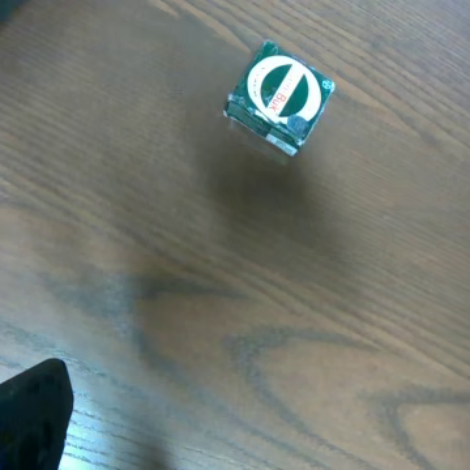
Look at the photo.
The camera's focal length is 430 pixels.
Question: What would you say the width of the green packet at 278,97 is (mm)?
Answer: about 62mm

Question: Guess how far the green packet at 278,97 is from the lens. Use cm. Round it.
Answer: about 30cm

